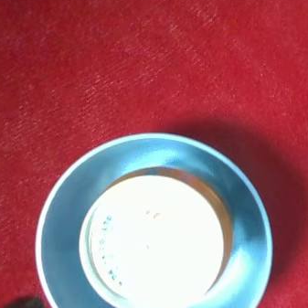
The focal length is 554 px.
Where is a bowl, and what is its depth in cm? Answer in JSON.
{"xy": [246, 255], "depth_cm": 30.3}
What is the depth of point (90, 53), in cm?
31.9
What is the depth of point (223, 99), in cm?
32.0
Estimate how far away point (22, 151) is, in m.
0.323
